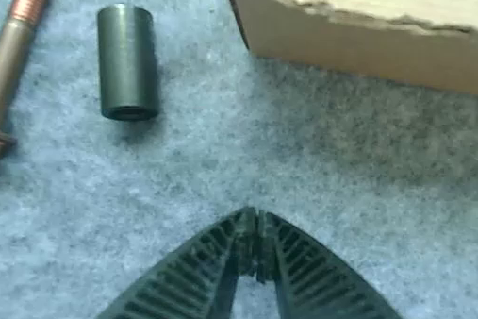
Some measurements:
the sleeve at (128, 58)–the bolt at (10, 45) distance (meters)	0.043
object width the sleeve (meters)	0.018
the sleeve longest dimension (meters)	0.037
